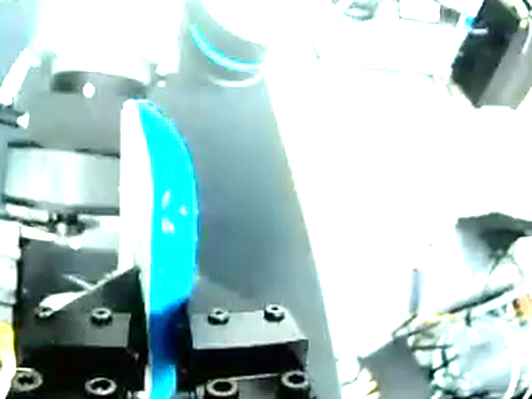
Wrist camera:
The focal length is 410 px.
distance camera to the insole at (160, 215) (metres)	0.093
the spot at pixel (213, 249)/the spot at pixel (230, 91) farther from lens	spot at pixel (230, 91)
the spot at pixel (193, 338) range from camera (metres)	0.082
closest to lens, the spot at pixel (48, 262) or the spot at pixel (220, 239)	spot at pixel (48, 262)
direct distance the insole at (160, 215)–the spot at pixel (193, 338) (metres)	0.030
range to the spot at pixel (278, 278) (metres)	0.342
